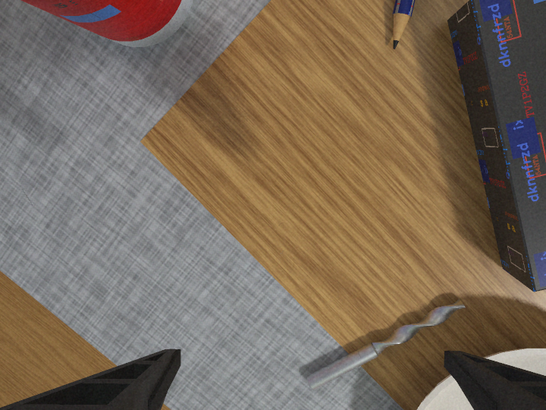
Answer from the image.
the drill bit horizontal side vs hand: Right
fingertip-to-spot at pixel (123, 257) displacement: Left by 9.5cm, up by 0.9cm and forward by 11.4cm
fingertip-nearest of the spot at pixel (331, 211), the spot at pixel (542, 330): The spot at pixel (331, 211)
gripper advance to level with the drill bit: 9.8cm
